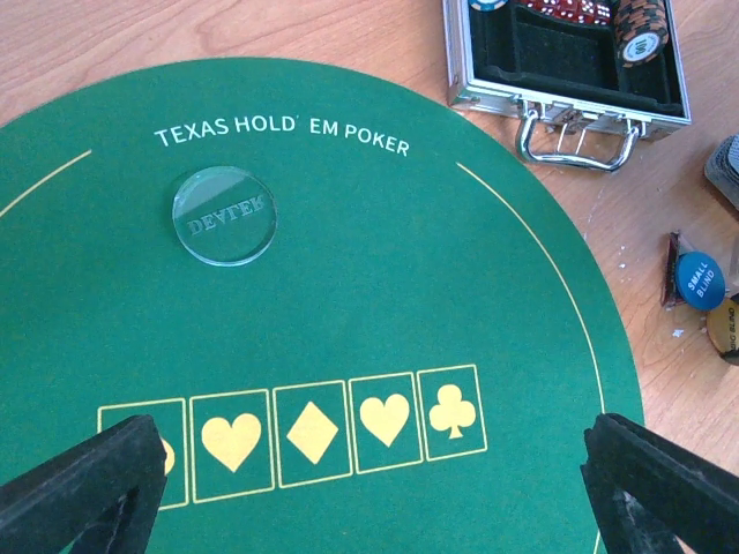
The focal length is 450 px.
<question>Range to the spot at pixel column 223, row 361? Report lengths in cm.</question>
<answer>25.7 cm, roughly.</answer>
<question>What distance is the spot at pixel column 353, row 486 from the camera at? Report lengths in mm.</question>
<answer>It's roughly 264 mm from the lens.</answer>
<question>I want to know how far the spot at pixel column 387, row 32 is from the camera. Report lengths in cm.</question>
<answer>Depth: 33.8 cm.</answer>
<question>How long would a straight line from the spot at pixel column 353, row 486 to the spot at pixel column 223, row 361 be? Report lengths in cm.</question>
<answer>Straight line: 10.5 cm.</answer>
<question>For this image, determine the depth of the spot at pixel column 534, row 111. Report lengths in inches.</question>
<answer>Depth: 12.9 in.</answer>
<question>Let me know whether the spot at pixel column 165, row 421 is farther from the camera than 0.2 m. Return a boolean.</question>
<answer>true</answer>
